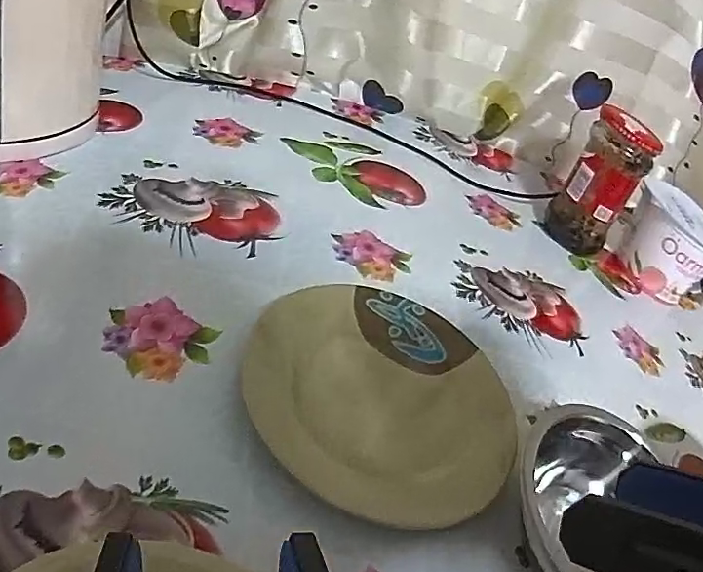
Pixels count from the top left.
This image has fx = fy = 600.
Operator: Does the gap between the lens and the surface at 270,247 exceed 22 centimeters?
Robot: yes
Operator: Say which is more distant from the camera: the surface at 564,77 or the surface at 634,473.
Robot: It's the surface at 564,77.
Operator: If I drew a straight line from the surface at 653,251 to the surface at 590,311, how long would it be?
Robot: 12.8 centimeters or so.
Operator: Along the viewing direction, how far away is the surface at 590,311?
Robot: Looks like 47.5 centimeters.
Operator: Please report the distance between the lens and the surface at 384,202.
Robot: Roughly 48.0 centimeters.
